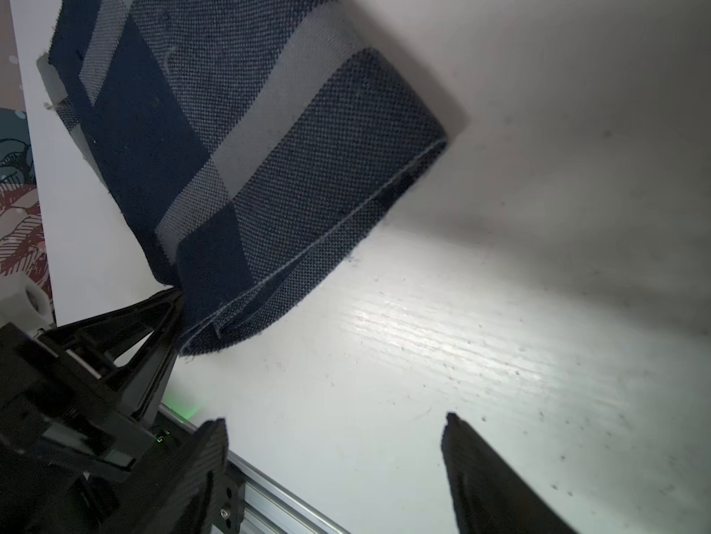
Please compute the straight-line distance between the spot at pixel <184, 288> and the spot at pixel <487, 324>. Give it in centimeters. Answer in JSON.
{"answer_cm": 18}
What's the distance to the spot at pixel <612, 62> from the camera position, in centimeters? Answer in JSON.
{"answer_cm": 12}
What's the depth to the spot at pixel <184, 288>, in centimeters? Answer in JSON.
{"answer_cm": 19}
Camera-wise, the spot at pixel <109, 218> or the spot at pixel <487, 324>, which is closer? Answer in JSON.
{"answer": "spot at pixel <487, 324>"}
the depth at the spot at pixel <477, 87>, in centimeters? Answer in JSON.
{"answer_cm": 14}
